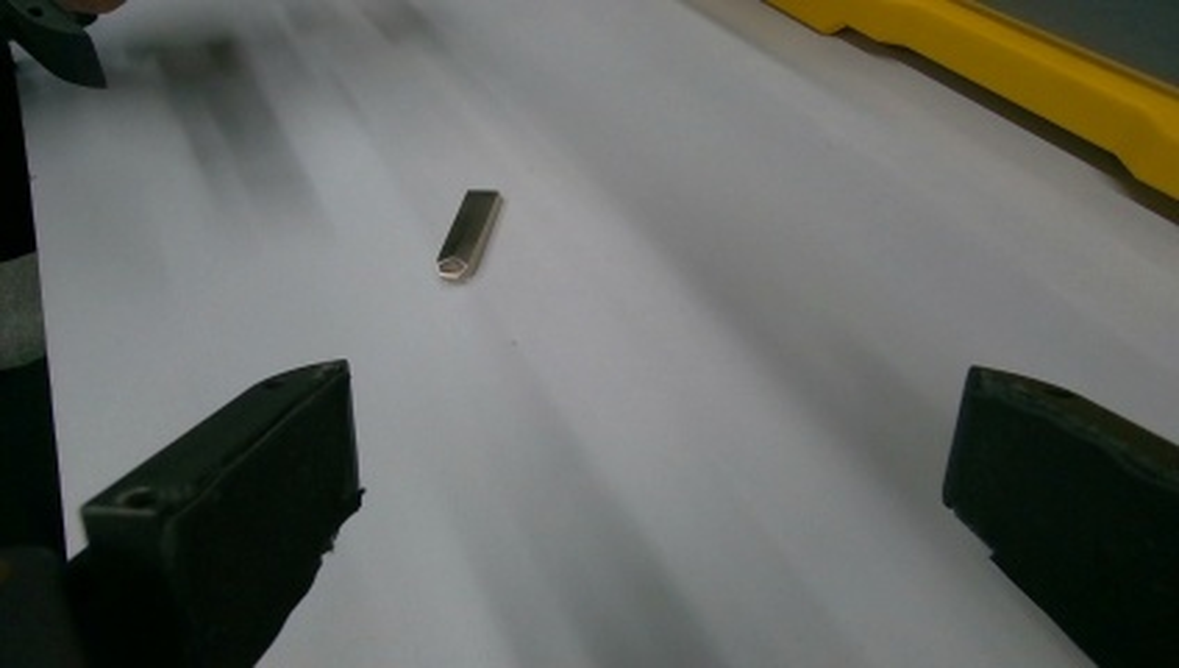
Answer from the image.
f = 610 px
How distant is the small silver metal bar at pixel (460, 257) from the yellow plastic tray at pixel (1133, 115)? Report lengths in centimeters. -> Around 19.8 centimetres
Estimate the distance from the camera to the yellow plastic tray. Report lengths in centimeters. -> Around 16.6 centimetres
